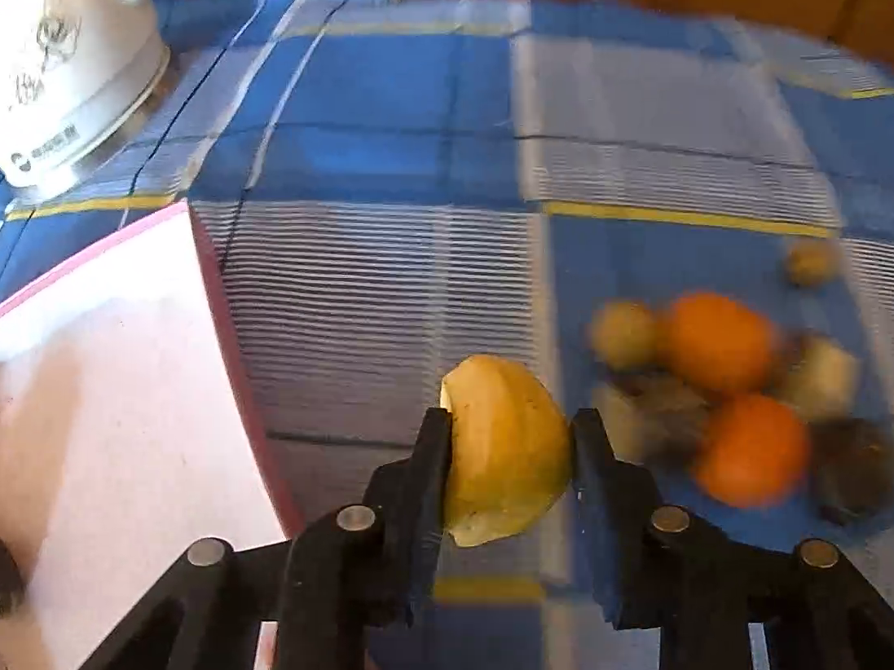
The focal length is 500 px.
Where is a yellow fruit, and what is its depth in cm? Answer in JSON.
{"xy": [511, 449], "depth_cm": 9.6}
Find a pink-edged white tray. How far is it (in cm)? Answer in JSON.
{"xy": [90, 416], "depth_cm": 14.7}
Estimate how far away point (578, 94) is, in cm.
28.1
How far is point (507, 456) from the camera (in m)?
0.095
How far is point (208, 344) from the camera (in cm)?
17.1
